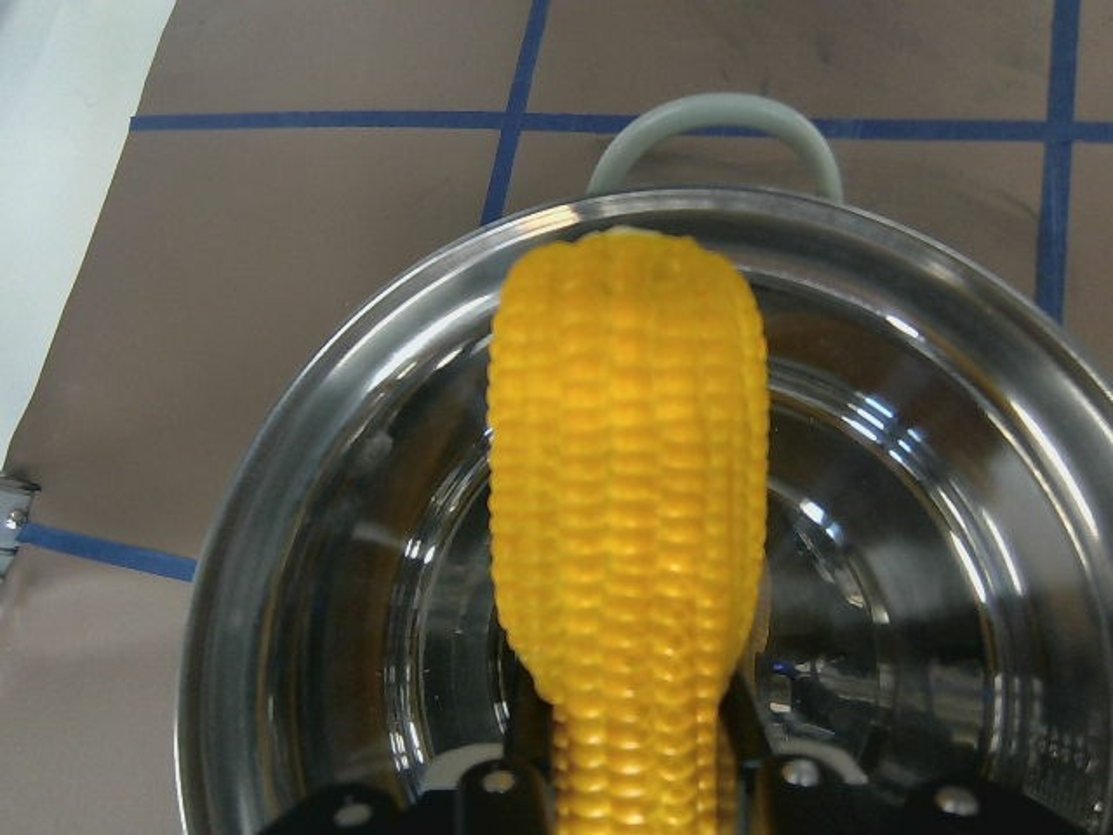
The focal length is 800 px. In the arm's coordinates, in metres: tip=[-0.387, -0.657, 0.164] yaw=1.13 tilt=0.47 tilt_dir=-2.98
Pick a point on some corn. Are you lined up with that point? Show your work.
Corn: pixel (628, 395)
Going straight down, the gripper lands at: (623, 709)
Error right in the image ≈ 0.011 m
Error up in the image ≈ 0.053 m
Image right, in the arm's axes = (cos(yaw), sin(yaw)) = (cos(1.13), sin(1.13)) = (0.427, 0.904)
Image up, in the arm's axes = (-sin(yaw), cos(yaw)) = (-0.904, 0.427)
Move = error right × image right + error up × image up = 0.011 × (0.427, 0.904) + 0.053 × (-0.904, 0.427) = (-0.043, 0.033) m
Target = tip + move = (-0.387, -0.657) + (-0.043, 0.033) = (-0.430, -0.624) m
Distance to move = √((-0.043)² + 0.033²) = 0.054 m
Lined up (within 0.02 m)? 0.054 ≥ 0.02, so no
